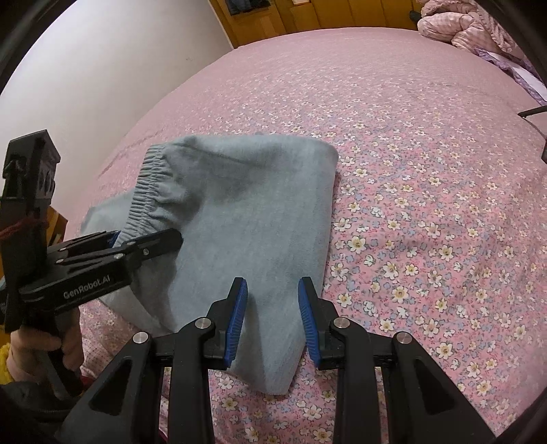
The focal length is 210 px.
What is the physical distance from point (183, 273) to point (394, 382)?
0.480 feet

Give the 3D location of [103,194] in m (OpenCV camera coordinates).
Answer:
(-0.336, -0.067, 0.315)

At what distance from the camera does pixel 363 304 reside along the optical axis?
0.113 m

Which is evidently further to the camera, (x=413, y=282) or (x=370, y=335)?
(x=413, y=282)

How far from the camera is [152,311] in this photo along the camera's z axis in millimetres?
134

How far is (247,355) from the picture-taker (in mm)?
112

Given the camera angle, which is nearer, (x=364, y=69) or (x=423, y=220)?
(x=423, y=220)

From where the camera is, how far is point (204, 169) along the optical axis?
0.522ft

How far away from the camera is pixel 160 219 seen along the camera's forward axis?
149 millimetres

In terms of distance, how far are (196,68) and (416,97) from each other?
283.8cm

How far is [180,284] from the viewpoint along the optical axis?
5.62 inches

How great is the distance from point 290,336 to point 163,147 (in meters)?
0.170

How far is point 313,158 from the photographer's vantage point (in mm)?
148

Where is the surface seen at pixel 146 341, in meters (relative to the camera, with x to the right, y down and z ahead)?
(-0.047, 0.042, 0.060)

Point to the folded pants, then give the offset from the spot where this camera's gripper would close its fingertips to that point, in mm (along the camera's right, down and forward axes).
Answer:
[253, 222], offset (-15, -41, 17)

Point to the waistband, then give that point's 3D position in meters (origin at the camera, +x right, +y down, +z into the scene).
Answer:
(150, 191), at (-0.099, -0.031, 0.148)

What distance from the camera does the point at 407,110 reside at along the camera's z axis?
0.598 feet

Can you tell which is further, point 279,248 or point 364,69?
point 364,69

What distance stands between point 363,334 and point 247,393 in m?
0.093
